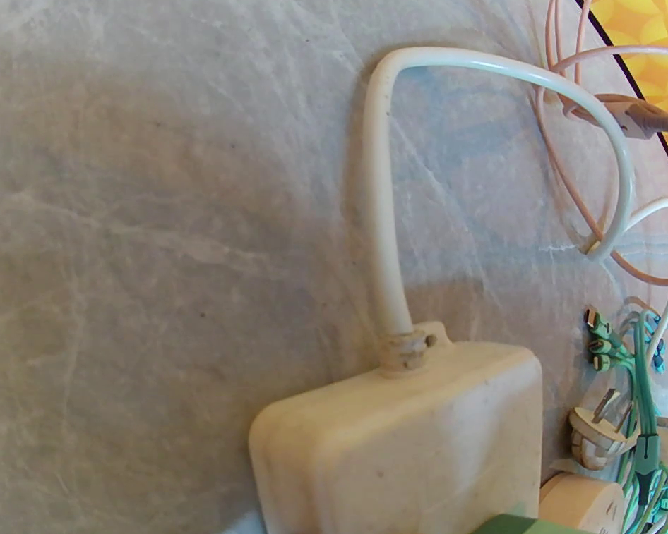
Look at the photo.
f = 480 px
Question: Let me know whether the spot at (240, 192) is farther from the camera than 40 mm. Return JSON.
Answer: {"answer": true}

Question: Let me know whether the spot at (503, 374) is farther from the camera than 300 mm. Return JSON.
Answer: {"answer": false}

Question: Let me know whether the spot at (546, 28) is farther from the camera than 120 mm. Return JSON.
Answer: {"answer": true}

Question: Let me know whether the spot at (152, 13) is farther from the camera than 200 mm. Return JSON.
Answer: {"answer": false}

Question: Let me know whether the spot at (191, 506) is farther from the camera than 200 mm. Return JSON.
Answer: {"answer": false}

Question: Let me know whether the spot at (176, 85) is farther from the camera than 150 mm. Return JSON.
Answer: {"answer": false}

